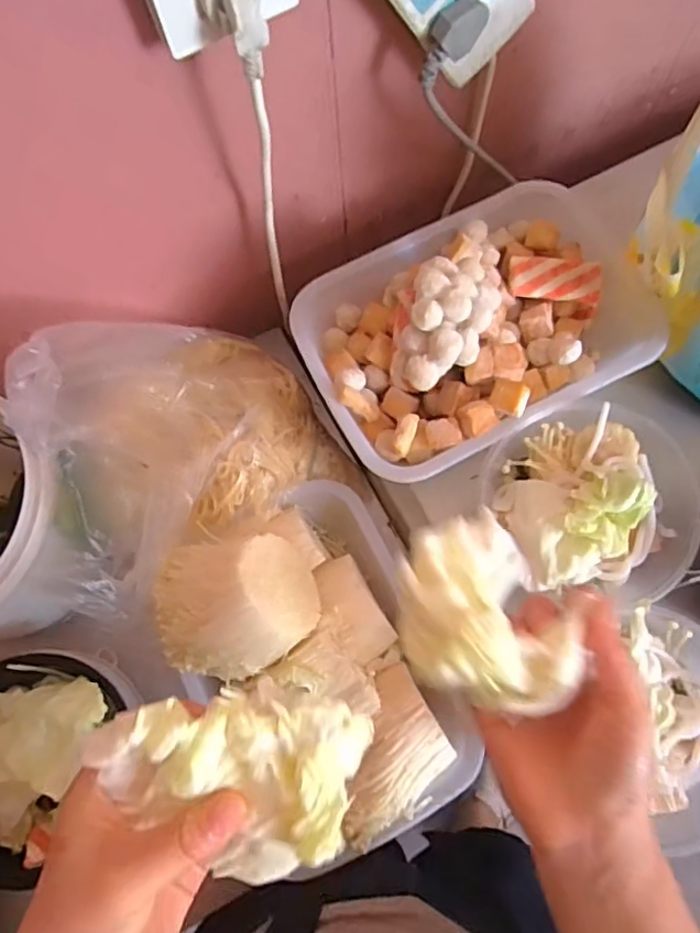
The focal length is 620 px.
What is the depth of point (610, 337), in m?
0.48
